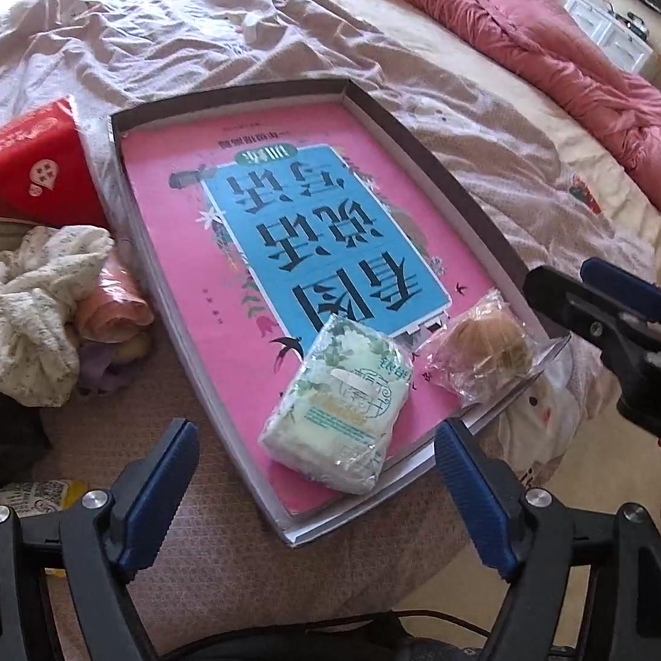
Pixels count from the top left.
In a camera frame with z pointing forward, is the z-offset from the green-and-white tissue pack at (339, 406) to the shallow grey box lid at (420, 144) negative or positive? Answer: Positive.
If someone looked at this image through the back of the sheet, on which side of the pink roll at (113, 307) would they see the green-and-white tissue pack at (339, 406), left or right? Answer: Left.
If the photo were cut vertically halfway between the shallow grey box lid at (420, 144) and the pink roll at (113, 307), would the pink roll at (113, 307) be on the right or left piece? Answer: Left.
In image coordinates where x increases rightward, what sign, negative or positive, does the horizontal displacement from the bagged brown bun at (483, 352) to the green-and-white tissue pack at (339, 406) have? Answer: Negative.
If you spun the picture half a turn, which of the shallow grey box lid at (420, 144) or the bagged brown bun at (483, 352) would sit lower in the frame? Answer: The shallow grey box lid.
